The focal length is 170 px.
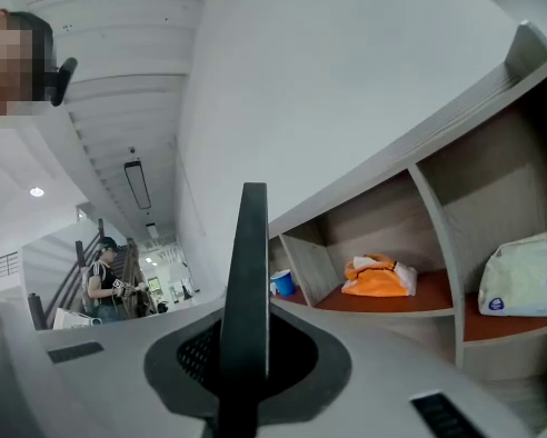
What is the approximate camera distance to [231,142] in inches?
30.57

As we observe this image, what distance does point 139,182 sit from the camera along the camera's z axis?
170.6cm

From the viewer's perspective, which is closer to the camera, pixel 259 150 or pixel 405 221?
pixel 405 221

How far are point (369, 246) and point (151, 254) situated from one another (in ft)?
16.903

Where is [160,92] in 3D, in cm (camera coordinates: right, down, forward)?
(-105.8, -122.9, 117.5)

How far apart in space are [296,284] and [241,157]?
0.593 meters

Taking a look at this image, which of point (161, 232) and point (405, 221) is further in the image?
point (161, 232)

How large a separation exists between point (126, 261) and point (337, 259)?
161.03 inches

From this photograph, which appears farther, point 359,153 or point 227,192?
point 227,192

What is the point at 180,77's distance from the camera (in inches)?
44.94

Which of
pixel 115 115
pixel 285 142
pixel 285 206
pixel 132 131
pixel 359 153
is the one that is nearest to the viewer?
pixel 359 153

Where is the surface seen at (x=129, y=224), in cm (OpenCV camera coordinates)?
(-323.2, 11.5, 301.4)

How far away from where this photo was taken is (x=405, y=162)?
0.603ft

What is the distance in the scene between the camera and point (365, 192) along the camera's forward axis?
0.364 m

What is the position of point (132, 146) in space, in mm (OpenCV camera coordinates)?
(-1680, -893, 1534)

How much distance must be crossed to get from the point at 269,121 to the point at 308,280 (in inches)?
20.57

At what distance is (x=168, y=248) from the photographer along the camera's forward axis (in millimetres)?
4223

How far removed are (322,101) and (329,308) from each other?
50.4 cm

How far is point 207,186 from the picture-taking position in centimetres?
121.4

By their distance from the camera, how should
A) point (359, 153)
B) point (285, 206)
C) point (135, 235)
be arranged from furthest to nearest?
point (135, 235), point (285, 206), point (359, 153)

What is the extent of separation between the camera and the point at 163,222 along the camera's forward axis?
3815 mm

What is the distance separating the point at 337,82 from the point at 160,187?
3087 millimetres

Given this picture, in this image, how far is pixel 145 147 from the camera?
1660 millimetres
